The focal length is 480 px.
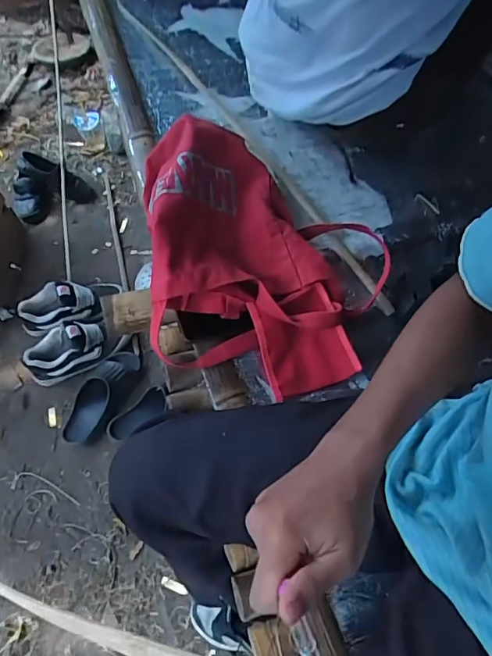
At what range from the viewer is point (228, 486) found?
1.682ft

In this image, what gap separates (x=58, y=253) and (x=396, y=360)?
1.381 metres

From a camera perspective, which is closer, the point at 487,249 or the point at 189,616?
the point at 487,249

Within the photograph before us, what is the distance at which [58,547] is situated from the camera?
3.342 feet

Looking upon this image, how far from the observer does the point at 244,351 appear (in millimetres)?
657

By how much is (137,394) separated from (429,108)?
849 mm

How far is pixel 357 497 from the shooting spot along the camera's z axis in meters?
0.327

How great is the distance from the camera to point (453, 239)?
0.774 m

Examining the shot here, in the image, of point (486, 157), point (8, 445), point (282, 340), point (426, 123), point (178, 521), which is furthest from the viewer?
point (8, 445)

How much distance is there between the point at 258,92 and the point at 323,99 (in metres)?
0.164

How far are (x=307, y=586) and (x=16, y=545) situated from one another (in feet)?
3.110

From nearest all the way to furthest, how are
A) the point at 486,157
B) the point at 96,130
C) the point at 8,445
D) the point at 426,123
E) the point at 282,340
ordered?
the point at 282,340
the point at 426,123
the point at 486,157
the point at 8,445
the point at 96,130

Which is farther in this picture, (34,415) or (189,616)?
(34,415)

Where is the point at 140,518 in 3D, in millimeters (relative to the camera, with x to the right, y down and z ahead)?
(-114, 207, 522)

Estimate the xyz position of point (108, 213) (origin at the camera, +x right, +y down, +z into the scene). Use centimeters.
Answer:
(-45.9, -38.3, 160.7)

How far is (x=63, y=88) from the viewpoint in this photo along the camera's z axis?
197.7cm

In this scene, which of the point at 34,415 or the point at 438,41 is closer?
the point at 438,41

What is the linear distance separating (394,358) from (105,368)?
2.930 feet

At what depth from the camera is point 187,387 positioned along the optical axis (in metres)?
0.656

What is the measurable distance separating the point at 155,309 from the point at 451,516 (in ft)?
1.316

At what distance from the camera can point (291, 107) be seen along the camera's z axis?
84.3 centimetres

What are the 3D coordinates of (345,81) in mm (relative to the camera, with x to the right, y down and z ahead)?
(155, -384, 748)

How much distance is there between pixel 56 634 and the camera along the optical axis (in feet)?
3.015
